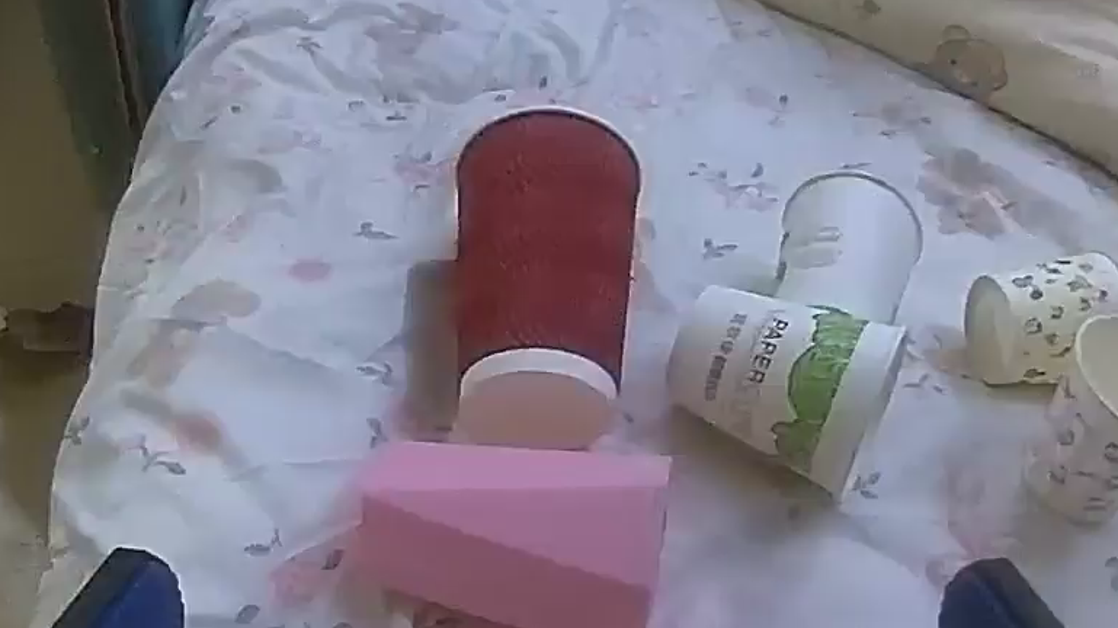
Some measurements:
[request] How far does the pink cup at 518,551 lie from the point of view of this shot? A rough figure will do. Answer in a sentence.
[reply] From the viewpoint of this photo, the pink cup at 518,551 is 26 cm away.
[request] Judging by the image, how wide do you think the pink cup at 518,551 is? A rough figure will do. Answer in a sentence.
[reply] The width across the pink cup at 518,551 works out to 6 cm.
